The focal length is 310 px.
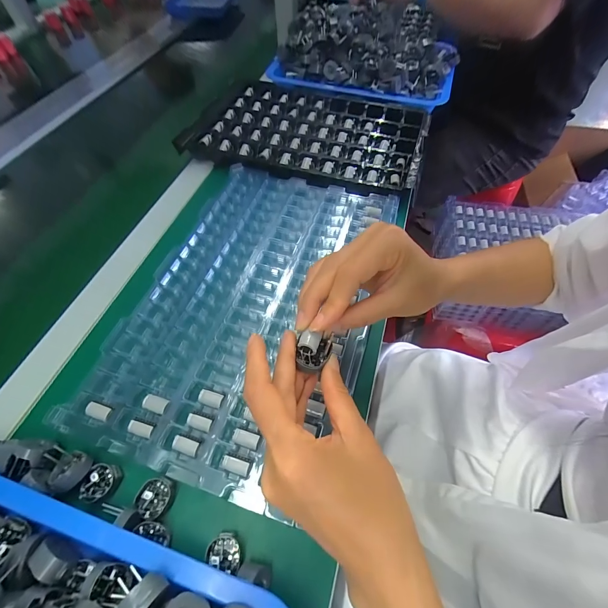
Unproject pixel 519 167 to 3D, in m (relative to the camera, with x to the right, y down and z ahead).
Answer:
(0.533, -0.339, 0.775)

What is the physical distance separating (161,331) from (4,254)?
119.1 cm

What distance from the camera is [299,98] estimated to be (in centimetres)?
54.1

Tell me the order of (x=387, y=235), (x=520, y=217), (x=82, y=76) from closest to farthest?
(x=387, y=235) → (x=520, y=217) → (x=82, y=76)

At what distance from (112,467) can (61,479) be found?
0.111 ft

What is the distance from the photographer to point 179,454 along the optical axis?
24.9 centimetres

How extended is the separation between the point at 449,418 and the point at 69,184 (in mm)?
1361

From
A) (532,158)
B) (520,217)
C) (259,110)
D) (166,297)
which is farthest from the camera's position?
(532,158)

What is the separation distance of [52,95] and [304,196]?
3.691 feet

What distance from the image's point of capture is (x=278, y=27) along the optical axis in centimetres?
69.1

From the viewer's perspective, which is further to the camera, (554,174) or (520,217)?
(554,174)

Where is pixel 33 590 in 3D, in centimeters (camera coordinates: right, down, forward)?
(-17.5, 18.6, 20.3)

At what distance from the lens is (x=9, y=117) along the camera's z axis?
3.323 feet

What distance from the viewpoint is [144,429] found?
257 millimetres

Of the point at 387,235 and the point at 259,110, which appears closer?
the point at 387,235

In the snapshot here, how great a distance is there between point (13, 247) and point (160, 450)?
1287 millimetres

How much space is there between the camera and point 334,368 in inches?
8.12

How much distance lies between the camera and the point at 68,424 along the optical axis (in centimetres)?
26.1

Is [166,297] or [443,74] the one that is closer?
[166,297]

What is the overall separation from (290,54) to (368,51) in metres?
0.150

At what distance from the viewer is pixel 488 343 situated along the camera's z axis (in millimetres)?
604

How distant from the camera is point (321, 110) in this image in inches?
20.12

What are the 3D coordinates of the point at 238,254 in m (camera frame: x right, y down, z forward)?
(-0.077, -0.059, 0.371)
